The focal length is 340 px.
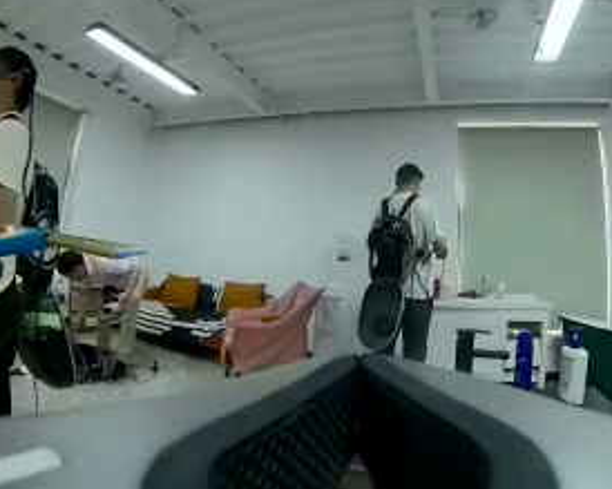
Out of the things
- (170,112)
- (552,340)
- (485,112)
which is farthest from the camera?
(170,112)

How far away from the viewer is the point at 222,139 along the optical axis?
3.974m

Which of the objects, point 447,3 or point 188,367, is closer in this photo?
point 447,3

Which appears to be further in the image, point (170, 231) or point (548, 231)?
point (170, 231)

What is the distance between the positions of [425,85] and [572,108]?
1597mm

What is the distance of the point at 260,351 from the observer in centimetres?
237.3

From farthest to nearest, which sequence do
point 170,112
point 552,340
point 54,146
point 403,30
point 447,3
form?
point 170,112
point 54,146
point 552,340
point 403,30
point 447,3

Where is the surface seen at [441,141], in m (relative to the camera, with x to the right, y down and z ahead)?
(1.310, -0.995, 3.016)

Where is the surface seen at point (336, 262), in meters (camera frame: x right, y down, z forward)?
(0.263, 0.161, 3.013)

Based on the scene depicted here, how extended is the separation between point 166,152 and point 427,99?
10.946 feet

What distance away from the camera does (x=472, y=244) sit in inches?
115.07

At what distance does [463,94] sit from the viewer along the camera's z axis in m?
2.697

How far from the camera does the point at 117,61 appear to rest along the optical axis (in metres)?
2.963

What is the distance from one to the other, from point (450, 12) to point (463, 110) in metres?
1.310

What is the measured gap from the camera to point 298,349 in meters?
2.495

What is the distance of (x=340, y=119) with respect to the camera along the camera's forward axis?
3.423m

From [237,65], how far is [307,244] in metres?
1.873

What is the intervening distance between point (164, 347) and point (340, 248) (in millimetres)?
2023

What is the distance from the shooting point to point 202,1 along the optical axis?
79.44 inches

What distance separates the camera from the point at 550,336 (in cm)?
241.7

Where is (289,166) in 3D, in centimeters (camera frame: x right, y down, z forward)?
(-19.3, -84.0, 361.0)

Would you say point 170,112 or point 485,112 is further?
point 170,112

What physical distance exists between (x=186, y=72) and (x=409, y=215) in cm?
262.4
